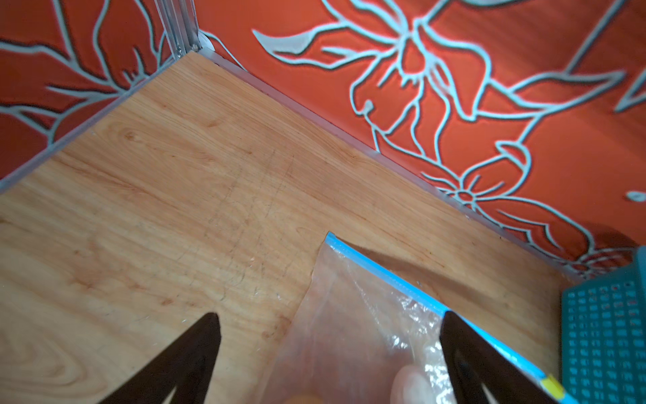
Q: Tell me the distance from the viewpoint to the spot at pixel (73, 241). Reply in plain English.
A: The camera is separated from the spot at pixel (73, 241) by 21.2 centimeters.
Q: Tell me the distance from the viewpoint to the spot at pixel (150, 275). Reply in plain English.
A: The camera is separated from the spot at pixel (150, 275) by 21.8 centimeters.
Q: Tell me the distance from the viewpoint to the spot at pixel (158, 251). Reply in plain English.
A: The camera is separated from the spot at pixel (158, 251) by 22.7 centimeters.
Q: Tell me the distance from the viewpoint to the spot at pixel (287, 283). Reply in plain English.
A: The camera is separated from the spot at pixel (287, 283) by 24.9 centimeters.
